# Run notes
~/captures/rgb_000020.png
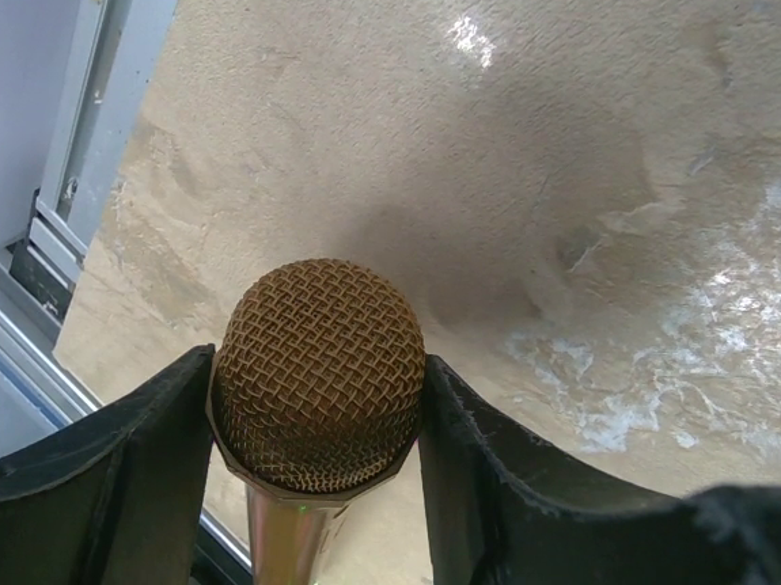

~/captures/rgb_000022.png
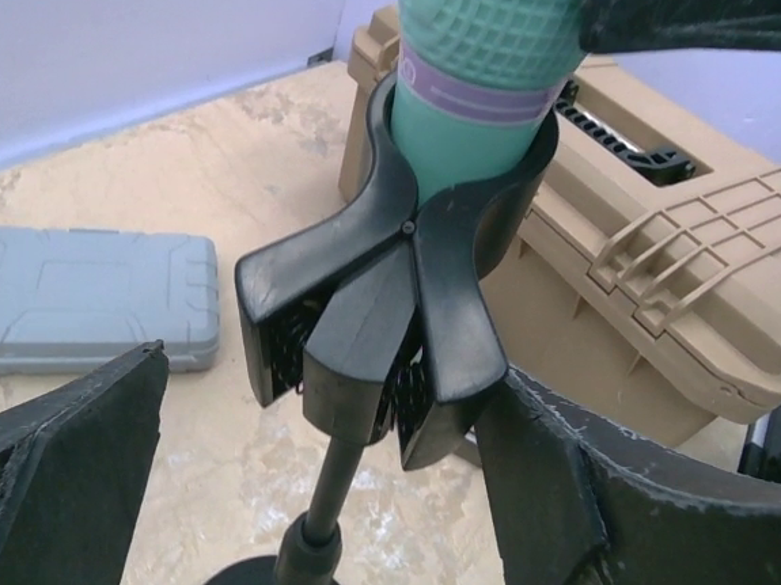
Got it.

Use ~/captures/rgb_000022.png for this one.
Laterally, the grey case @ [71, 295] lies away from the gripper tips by 19.6 cm left.
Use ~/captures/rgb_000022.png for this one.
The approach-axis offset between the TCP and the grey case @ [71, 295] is 18.8 cm.
